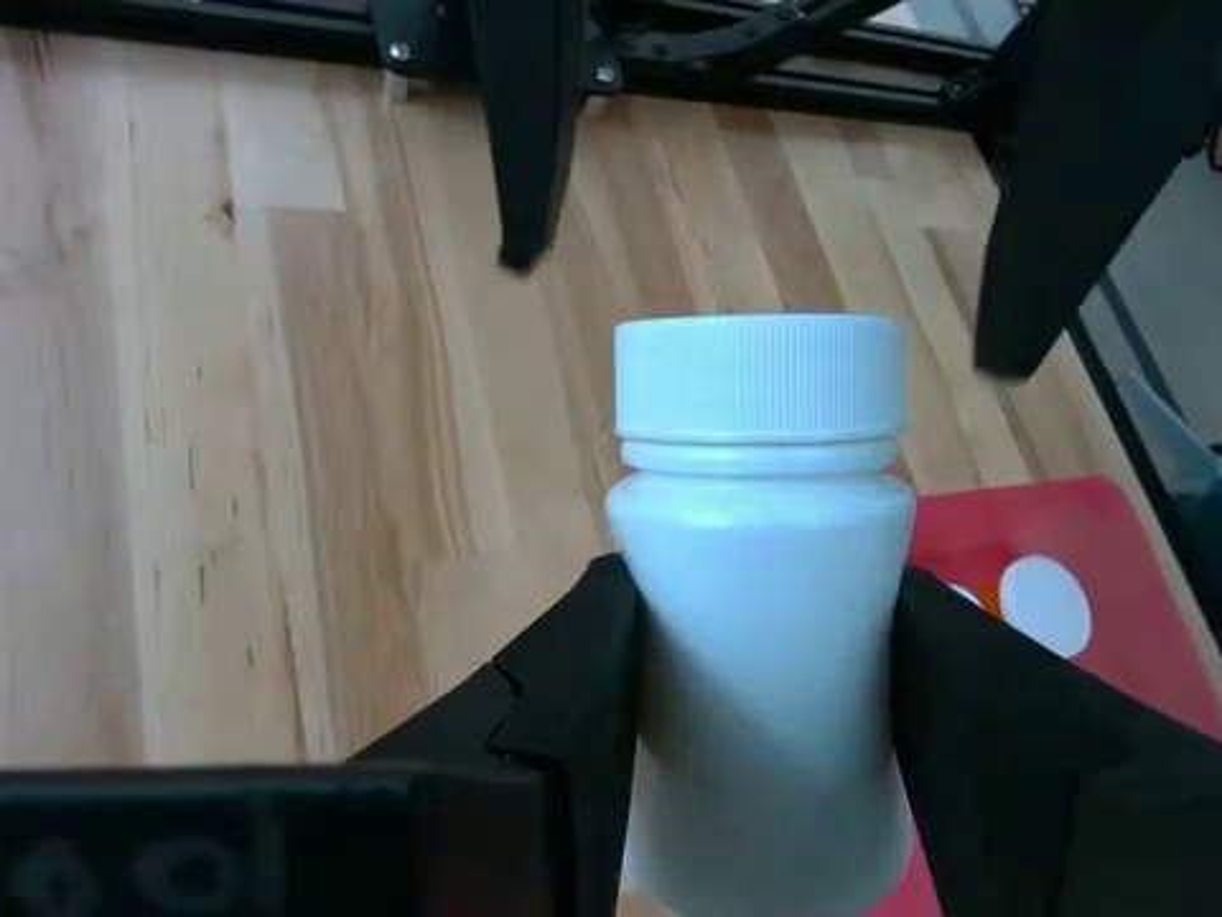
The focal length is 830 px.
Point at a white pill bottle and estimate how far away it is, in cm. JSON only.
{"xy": [757, 510], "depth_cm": 8.8}
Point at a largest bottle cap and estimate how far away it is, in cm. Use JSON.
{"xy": [790, 378], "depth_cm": 8.9}
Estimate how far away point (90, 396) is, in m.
0.298
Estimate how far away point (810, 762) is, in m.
0.091
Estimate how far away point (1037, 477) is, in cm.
49.3
